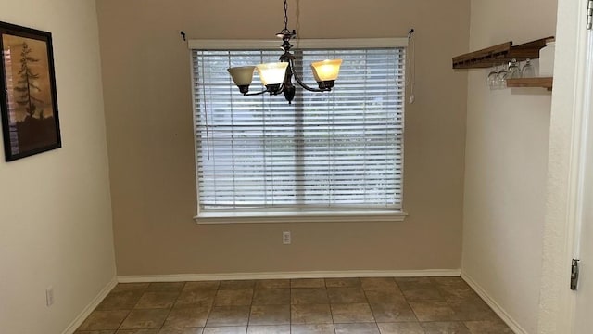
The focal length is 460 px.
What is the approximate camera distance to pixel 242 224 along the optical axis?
4.06 m

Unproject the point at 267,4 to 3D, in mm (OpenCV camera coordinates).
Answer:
(-242, -1348, 3797)

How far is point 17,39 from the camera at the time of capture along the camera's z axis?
8.59 feet

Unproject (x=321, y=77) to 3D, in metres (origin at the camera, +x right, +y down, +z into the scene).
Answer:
(0.13, -0.46, 2.37)

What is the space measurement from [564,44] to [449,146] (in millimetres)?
2594

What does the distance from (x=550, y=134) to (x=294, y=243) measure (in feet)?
9.31

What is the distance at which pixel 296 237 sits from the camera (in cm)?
410

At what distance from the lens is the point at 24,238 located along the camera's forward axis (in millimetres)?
2691

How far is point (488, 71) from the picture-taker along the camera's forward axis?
11.6ft

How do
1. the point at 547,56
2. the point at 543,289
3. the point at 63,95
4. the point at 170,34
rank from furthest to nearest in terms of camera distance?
the point at 170,34 → the point at 63,95 → the point at 547,56 → the point at 543,289

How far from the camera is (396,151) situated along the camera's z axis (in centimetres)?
402

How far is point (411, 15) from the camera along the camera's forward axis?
12.5 ft

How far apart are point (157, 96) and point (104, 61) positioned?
1.66 ft

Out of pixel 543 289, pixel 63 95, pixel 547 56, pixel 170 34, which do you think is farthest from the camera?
pixel 170 34

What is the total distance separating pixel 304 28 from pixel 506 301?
8.63ft

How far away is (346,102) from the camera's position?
156 inches

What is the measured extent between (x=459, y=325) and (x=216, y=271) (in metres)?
2.08

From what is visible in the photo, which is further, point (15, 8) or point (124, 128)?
point (124, 128)

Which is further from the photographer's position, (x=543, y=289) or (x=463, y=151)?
(x=463, y=151)

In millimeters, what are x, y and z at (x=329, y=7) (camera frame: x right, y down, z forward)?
(274, -1324, 3814)

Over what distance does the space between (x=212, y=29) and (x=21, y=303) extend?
2423mm

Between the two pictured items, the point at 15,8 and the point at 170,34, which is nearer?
the point at 15,8

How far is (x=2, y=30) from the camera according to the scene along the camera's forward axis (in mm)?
2473
